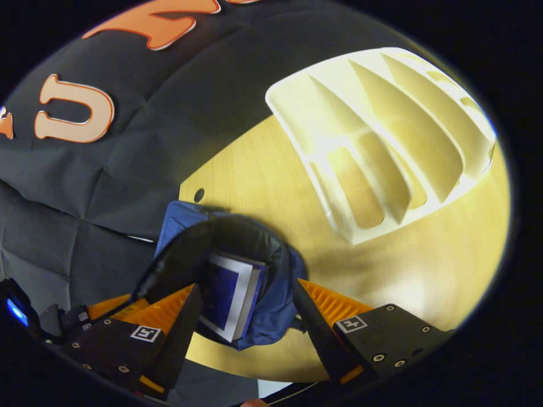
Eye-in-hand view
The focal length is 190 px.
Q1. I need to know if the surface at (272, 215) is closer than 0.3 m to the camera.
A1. No.

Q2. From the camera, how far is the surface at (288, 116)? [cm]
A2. 25.7 cm.

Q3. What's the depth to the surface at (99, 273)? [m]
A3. 0.520 m.

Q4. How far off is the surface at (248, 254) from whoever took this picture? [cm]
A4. 31.4 cm.

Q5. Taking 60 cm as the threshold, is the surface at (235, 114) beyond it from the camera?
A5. No.

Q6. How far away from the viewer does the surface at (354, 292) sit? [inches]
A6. 8.7 in.

